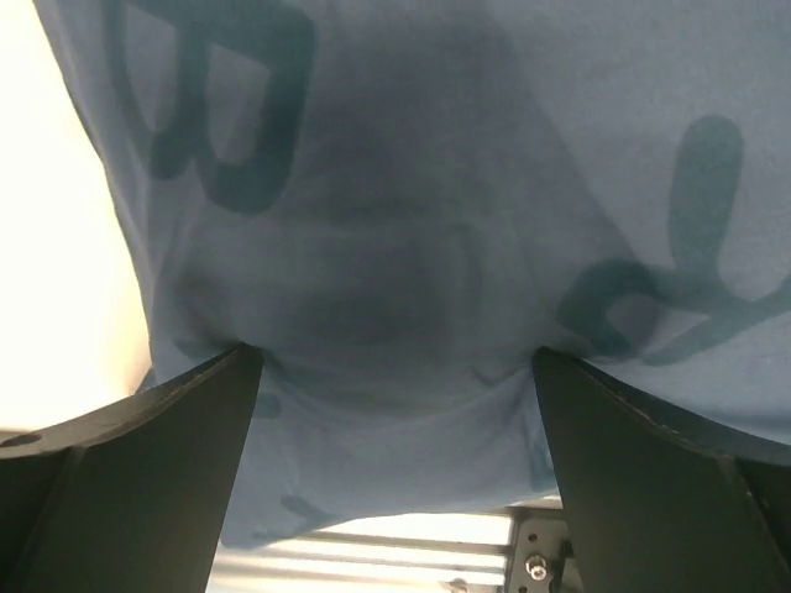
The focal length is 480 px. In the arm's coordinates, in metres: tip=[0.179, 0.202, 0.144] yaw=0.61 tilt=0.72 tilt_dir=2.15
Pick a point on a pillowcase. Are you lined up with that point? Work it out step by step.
Pillowcase: pixel (396, 247)
Where the gripper would land if it went straight down: (391, 359)
Error right in the image: about 0.002 m
Error up in the image: about 0.035 m
Image right, in the arm's axes = (cos(yaw), sin(yaw)) = (cos(0.61), sin(0.61)) = (0.820, 0.573)
Image up, in the arm's axes = (-sin(yaw), cos(yaw)) = (-0.573, 0.820)
Move = error right * image right + error up * image up = 0.002 * (0.820, 0.573) + 0.035 * (-0.573, 0.820) = (-0.018, 0.030) m
New position = tip + move = (0.179, 0.202) + (-0.018, 0.030) = (0.161, 0.232) m
Length of the move = sqrt((-0.018)^2 + 0.030^2) = 0.035 m
Lined up (within 0.02 m)? 0.035 >= 0.02, so no
